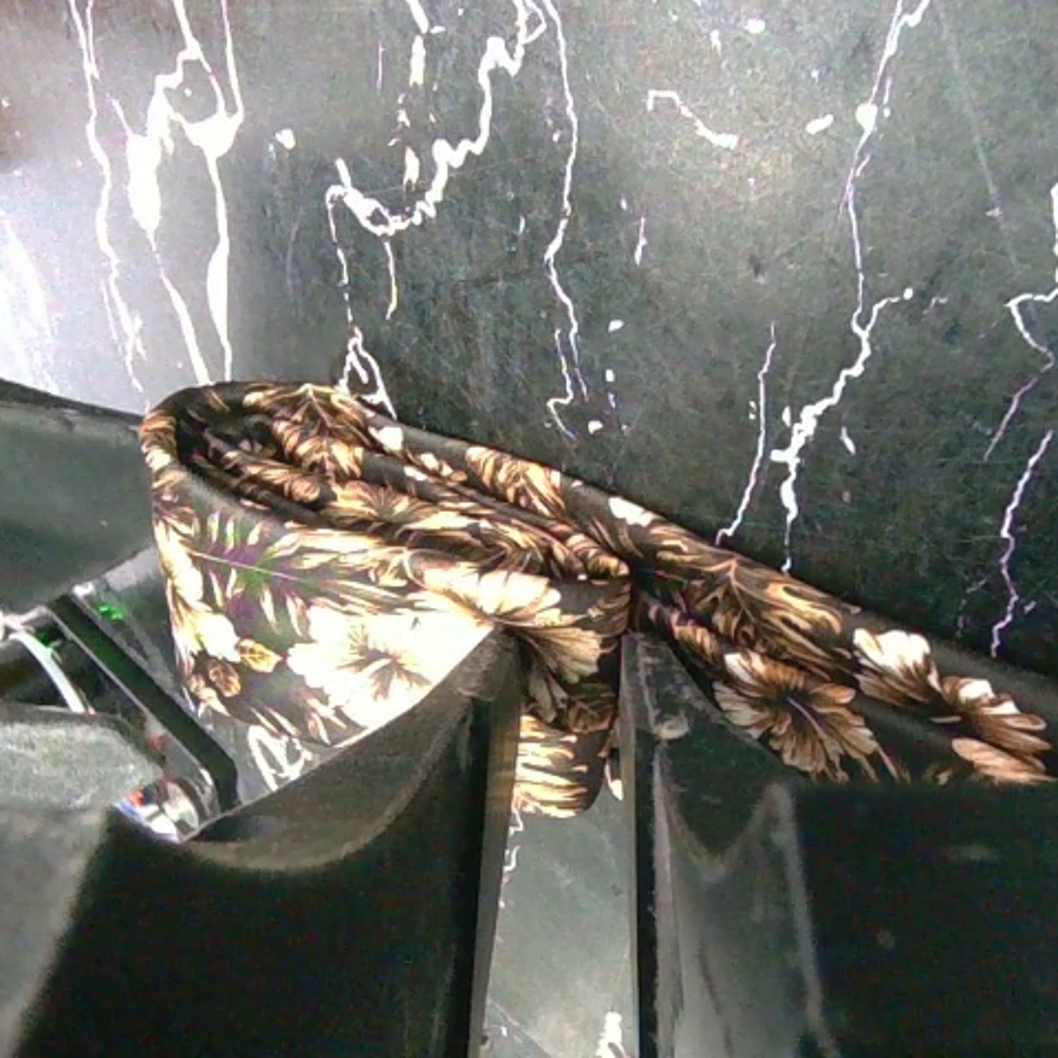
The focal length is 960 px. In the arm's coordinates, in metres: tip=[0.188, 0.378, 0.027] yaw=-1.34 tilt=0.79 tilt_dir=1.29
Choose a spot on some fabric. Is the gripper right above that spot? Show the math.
Fabric: at (364, 538)
Where the gripper would land: (566, 651)
Offset right in the picture ≈ -0.026 m
Offset up in the picture ≈ 0.017 m
Picture right, in the arm's axes = (cos(yaw), sin(yaw)) = (cos(-1.34), sin(-1.34)) = (0.229, -0.973)
Picture up, in the arm's axes = (-sin(yaw), cos(yaw)) = (0.973, 0.229)
Move = offset right × picture right + offset up × picture up = -0.026 × (0.229, -0.973) + 0.017 × (0.973, 0.229) = (0.011, 0.029) m
Target = tip + move = (0.188, 0.378) + (0.011, 0.029) = (0.199, 0.407) m
Length of the move = √(0.011² + 0.029²) = 0.031 m
Lined up (within 0.02 m)? 0.031 ≥ 0.02, so no
